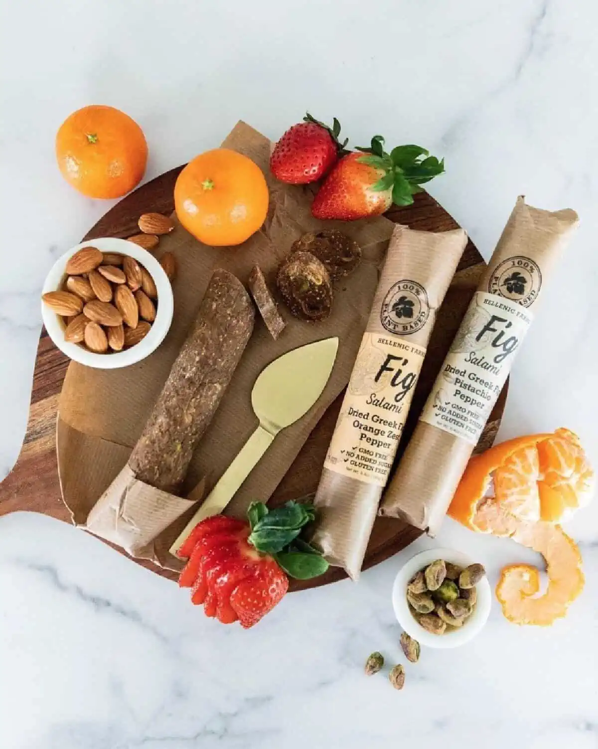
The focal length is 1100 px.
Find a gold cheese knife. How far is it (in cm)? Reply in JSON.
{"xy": [273, 415], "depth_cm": 69.5}
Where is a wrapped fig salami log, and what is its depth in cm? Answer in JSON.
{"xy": [382, 390], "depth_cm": 66.4}
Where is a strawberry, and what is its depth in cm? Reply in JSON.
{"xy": [249, 562], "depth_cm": 66.0}
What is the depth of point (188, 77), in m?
0.748
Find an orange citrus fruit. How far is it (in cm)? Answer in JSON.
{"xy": [527, 479], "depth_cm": 67.9}
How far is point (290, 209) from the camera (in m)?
0.709
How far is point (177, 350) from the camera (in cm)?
70.3
